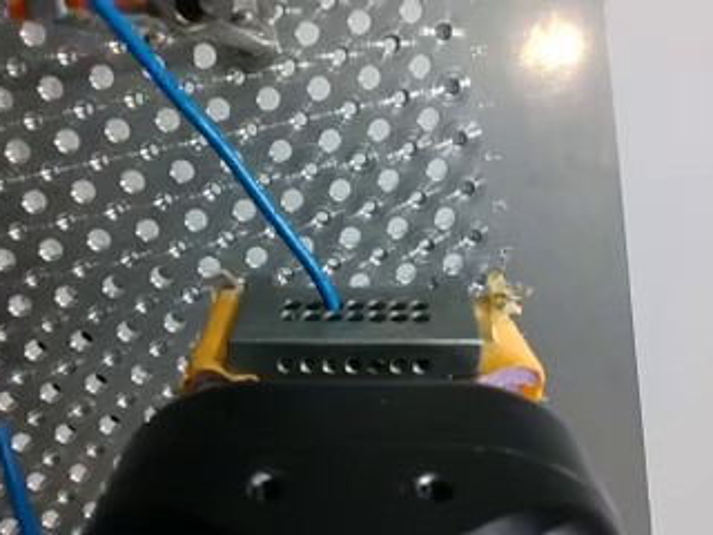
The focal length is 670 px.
Depth to the point at 241,221, please. Give it in mm. No need to be exact. Spell it out.
Answer: two hundred seventy-two millimetres
From the viewpoint of this shot, is the point at 435,96 under 600 millimetres away?
Answer: yes
How much distance separates the camera from the point at 373,469? Give it in mm. No need to be exact. Spell it out.
Answer: seventy-four millimetres
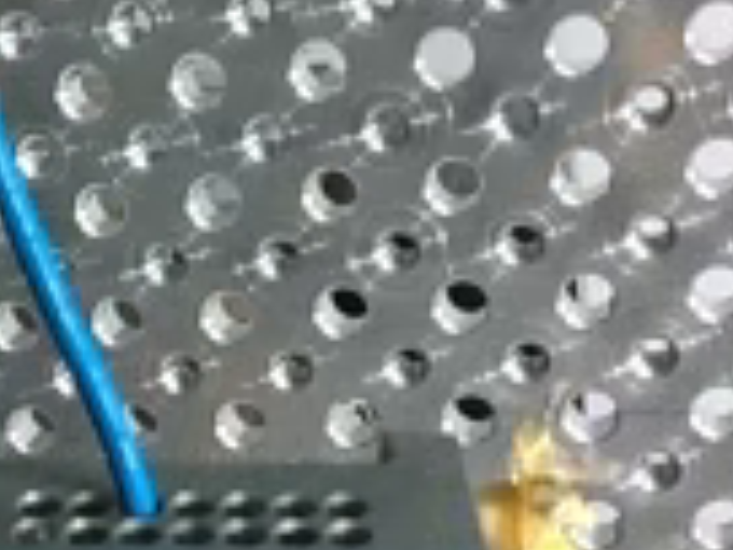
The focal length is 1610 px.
Depth to the point at 24,337, please. Give it in mm. No need to be exact. Spell it out.
Answer: two hundred eighty-four millimetres
From the viewpoint of this shot, is the point at 212,347 under 100 millimetres away?
Answer: no
How much distance separates the camera from the point at 105,299? Give it in mm. No need to be exact. Spell it out.
Answer: two hundred seventy-seven millimetres
